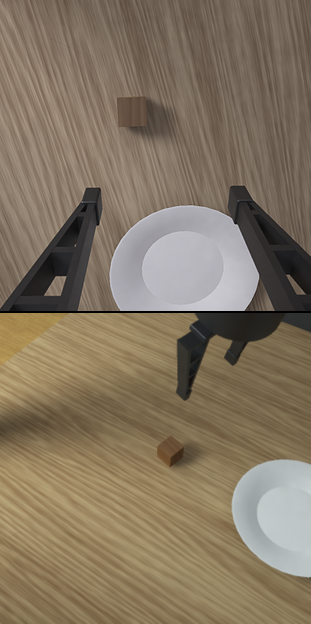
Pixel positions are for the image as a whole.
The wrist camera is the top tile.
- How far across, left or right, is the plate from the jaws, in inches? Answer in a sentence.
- I'd say 1.5in to the right.
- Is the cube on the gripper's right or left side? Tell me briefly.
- Left for the cube.
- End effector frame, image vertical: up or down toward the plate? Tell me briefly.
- Down, in the camera frame.
